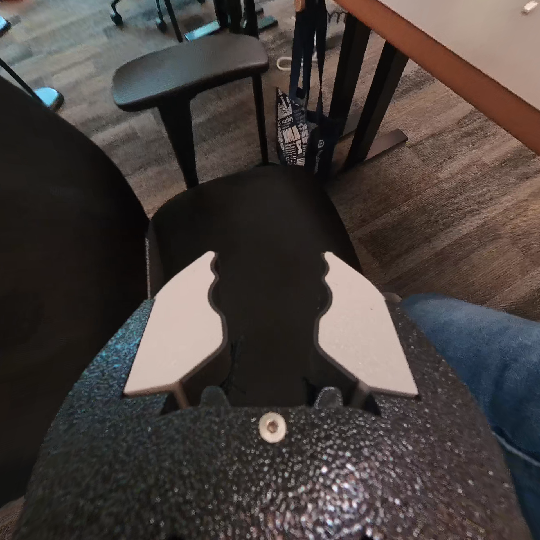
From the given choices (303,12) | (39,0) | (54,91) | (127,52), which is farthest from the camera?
(39,0)

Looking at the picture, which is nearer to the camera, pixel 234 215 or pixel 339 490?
pixel 339 490

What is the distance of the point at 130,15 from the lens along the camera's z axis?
1668 mm

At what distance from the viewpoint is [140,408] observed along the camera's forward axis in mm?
56

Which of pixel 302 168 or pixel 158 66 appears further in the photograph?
pixel 302 168

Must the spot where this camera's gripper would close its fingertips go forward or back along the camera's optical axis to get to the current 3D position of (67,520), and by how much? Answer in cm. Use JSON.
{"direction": "back", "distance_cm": 10.6}

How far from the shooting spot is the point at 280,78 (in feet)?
4.400

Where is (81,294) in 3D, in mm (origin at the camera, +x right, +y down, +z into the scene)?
(-245, 32, 295)

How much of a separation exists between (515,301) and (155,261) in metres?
1.252

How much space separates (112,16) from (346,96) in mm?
1901

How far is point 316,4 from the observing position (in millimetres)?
477

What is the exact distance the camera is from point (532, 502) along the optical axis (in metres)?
0.177

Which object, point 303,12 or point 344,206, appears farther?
point 344,206

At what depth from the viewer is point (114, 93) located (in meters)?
0.341

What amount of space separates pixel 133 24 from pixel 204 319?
100.38 inches

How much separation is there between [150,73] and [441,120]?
1420mm

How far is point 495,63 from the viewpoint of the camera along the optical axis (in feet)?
0.905

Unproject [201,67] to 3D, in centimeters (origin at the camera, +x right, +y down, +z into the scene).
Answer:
(-10.0, -29.7, 33.2)

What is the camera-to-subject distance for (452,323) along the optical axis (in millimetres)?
293

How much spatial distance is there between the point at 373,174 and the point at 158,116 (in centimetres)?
123.3

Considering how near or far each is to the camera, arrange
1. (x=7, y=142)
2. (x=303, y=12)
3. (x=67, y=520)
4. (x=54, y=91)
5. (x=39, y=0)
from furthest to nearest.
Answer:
(x=39, y=0) → (x=54, y=91) → (x=303, y=12) → (x=7, y=142) → (x=67, y=520)

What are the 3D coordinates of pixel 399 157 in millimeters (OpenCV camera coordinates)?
(631, -551, 1106)

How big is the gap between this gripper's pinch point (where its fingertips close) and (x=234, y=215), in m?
0.394

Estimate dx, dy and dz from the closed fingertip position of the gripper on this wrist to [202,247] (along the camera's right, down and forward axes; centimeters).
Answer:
(-14.9, -3.9, 35.4)

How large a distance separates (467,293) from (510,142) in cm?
82.5

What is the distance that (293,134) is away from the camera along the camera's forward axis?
2.547 ft

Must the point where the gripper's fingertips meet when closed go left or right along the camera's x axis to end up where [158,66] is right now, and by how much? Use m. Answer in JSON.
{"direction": "left", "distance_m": 0.167}
